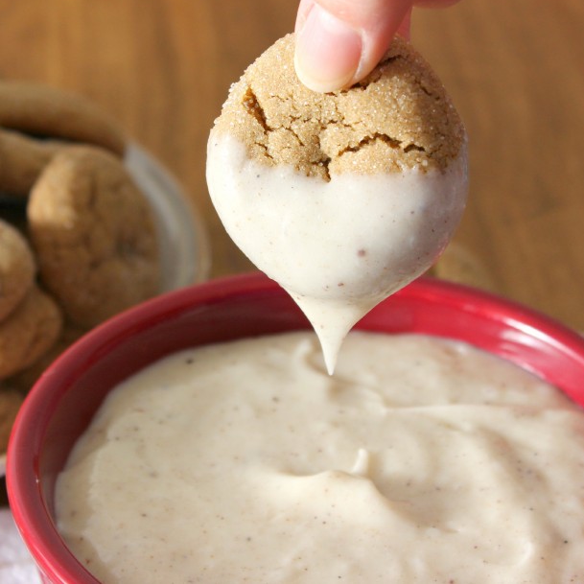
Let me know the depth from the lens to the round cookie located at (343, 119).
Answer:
Looks like 27.4 cm.
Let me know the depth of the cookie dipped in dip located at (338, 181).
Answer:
Looks like 27.2 cm.
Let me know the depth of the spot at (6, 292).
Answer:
Looks like 35.5 cm.
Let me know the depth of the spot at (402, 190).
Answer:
Looks like 26.9 cm.
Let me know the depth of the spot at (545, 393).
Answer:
Looks like 33.0 cm.
